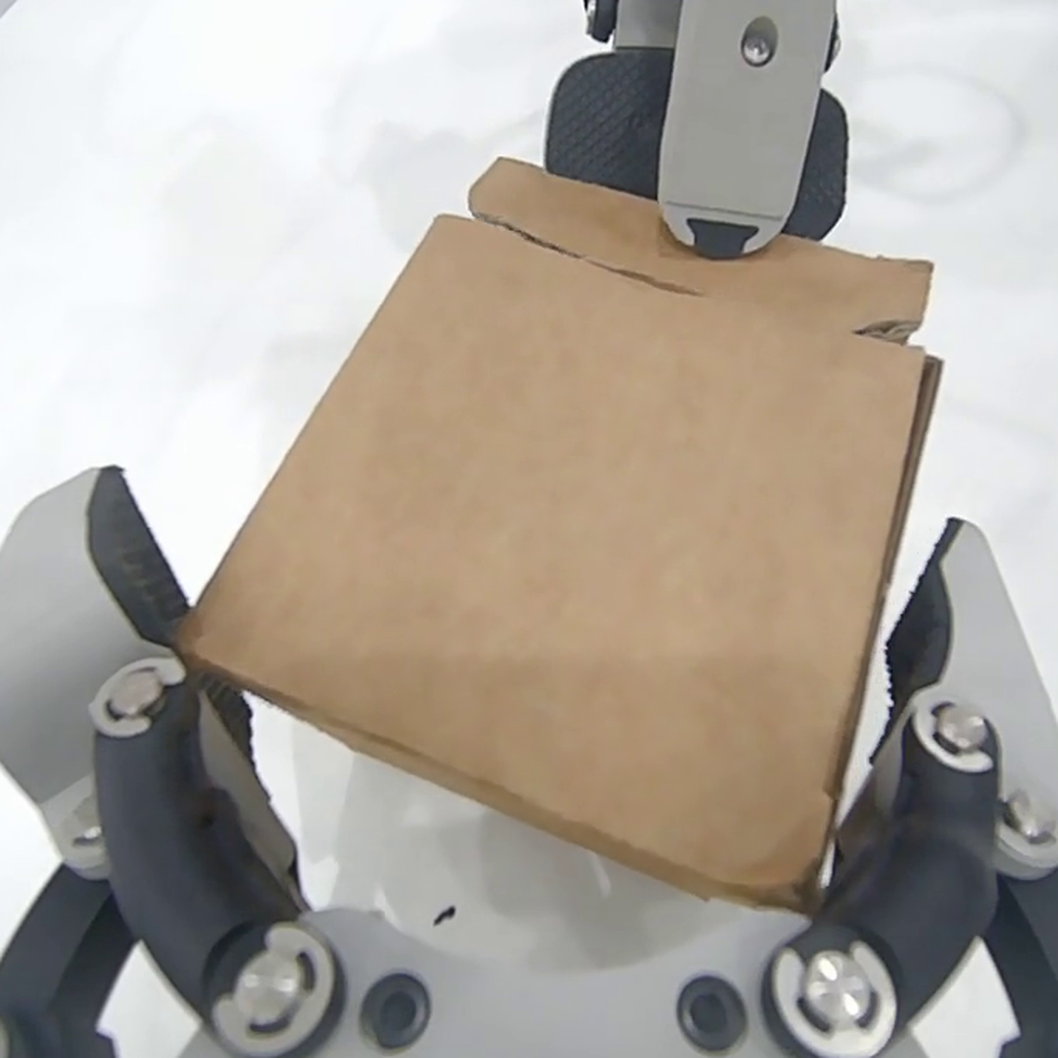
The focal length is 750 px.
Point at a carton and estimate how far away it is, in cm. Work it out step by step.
Position in the image: (579, 542)
Endpoints: (289, 449), (885, 596)
Apparent size = √((885 - 289)² + (596 - 449)²) = 614 px
True size ≈ 8.2 cm
Depth = focal length × true size / apparent size = 750 × 8.2 / 614 = 10.0 cm
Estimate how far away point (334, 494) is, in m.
0.099
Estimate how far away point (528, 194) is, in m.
0.128
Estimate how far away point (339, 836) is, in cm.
15.2
